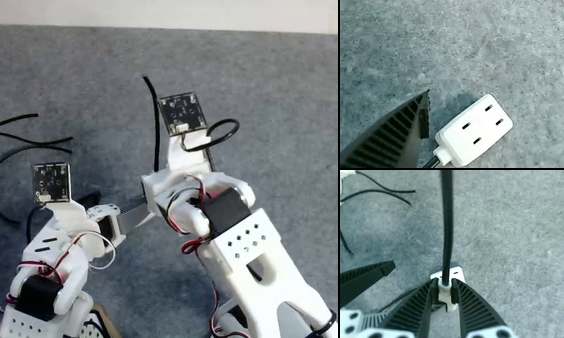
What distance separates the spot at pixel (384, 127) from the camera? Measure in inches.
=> From where the picture was taken, the spot at pixel (384, 127) is about 4 inches away.
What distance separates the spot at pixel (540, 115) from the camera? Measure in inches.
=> From where the picture was taken, the spot at pixel (540, 115) is about 9 inches away.
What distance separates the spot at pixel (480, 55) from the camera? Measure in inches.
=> From where the picture was taken, the spot at pixel (480, 55) is about 11 inches away.
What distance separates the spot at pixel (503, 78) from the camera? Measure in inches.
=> From where the picture was taken, the spot at pixel (503, 78) is about 10 inches away.
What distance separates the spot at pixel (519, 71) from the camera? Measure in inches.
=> From where the picture was taken, the spot at pixel (519, 71) is about 10 inches away.
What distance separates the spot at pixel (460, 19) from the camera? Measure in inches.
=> From where the picture was taken, the spot at pixel (460, 19) is about 12 inches away.
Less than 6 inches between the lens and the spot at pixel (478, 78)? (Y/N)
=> N
